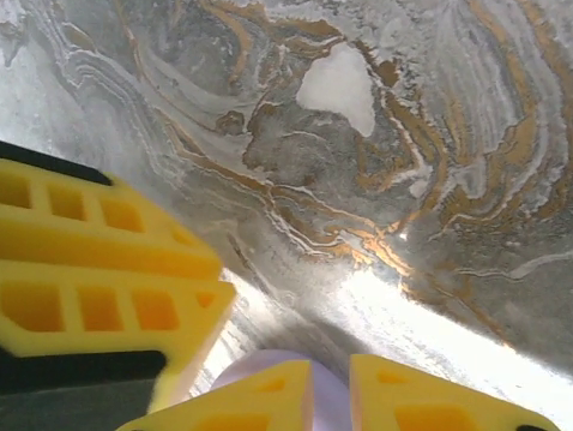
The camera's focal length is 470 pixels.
How far is the point at (x=333, y=199) from where the picture was taken?
11.5 centimeters

Tell me the distance between the point at (x=184, y=94) and the point at (x=295, y=173).
4.1 centimeters

Assess if the point at (x=2, y=96) is at a larger distance from the camera than the point at (x=251, y=282). (Y/N)
Y

What's the z-distance of the point at (x=295, y=173) from the camera?
12.0 centimeters

